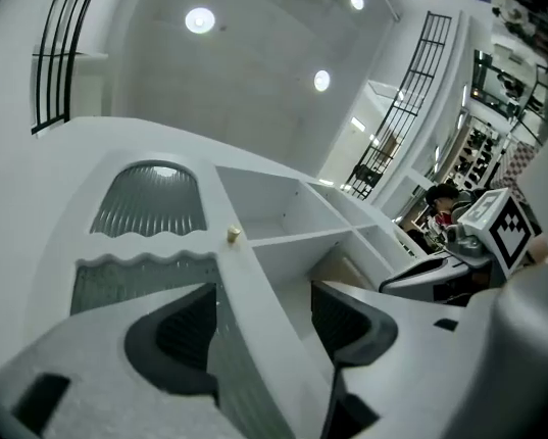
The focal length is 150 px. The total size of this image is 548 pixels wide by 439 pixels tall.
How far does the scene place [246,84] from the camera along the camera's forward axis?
341.1 centimetres

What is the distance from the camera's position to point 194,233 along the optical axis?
0.694 feet

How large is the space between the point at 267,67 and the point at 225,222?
17.282 feet

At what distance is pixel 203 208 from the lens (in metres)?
0.26

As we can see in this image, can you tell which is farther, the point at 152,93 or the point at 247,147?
the point at 247,147

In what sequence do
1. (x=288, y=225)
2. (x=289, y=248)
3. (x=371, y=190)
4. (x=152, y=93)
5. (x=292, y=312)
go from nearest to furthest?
(x=289, y=248)
(x=292, y=312)
(x=288, y=225)
(x=152, y=93)
(x=371, y=190)

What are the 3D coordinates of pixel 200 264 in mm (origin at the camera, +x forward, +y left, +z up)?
(183, 94, -60)

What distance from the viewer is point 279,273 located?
16.58 inches

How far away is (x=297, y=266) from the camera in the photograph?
466 millimetres

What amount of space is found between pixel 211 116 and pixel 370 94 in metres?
5.82

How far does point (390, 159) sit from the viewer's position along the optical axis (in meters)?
3.69

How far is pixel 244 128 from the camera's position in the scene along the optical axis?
4402mm

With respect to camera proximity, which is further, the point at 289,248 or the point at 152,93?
the point at 152,93

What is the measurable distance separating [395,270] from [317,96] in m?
5.98

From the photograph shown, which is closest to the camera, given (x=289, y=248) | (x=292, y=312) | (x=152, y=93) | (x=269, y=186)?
(x=289, y=248)

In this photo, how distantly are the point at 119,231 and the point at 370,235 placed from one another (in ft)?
2.84

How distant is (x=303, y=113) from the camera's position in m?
4.80

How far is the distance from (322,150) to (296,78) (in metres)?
2.81

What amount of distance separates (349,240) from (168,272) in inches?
19.93

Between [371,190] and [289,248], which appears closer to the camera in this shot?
[289,248]

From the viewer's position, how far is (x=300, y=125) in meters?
5.12

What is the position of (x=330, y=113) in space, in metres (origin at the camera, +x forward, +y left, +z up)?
(4.900, -2.170, 3.924)

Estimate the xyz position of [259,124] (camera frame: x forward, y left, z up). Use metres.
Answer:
(4.525, 0.440, 3.152)
